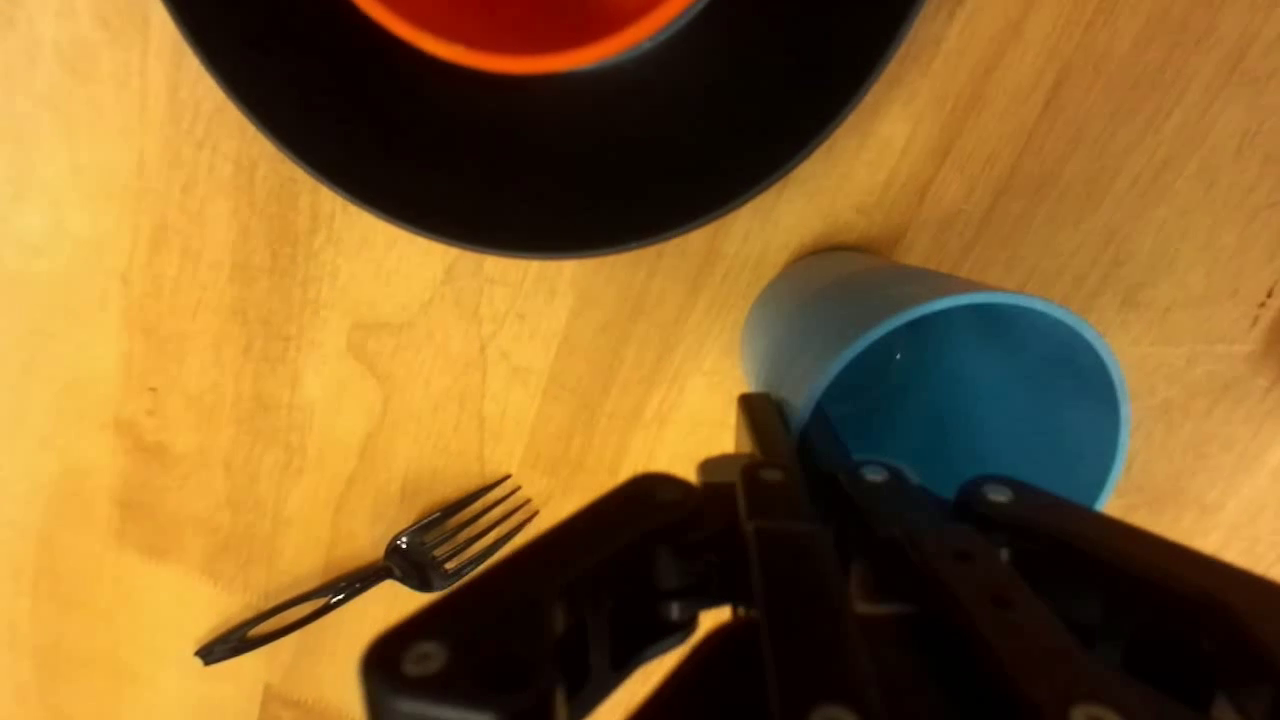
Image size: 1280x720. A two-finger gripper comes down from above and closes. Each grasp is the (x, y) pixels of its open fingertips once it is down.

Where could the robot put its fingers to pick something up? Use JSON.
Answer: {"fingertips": [[416, 485], [484, 577]]}

